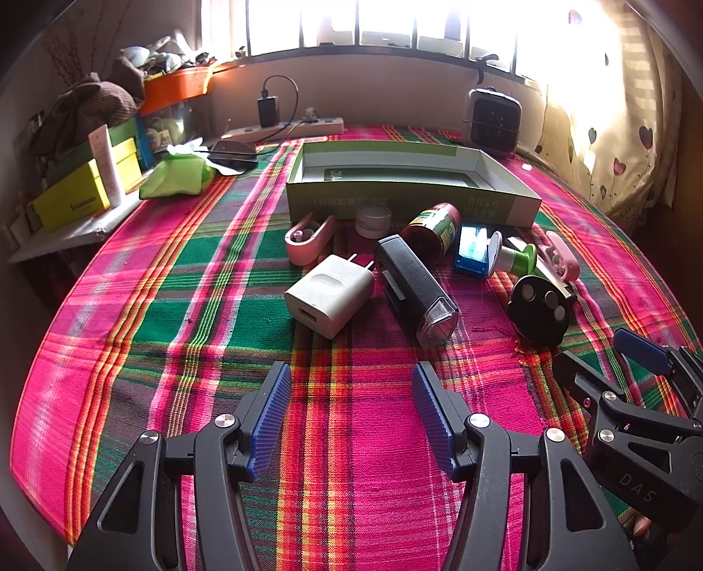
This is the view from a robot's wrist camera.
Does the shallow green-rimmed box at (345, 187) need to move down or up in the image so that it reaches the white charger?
down
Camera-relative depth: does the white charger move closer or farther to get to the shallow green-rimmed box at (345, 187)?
farther
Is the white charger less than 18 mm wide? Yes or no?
no
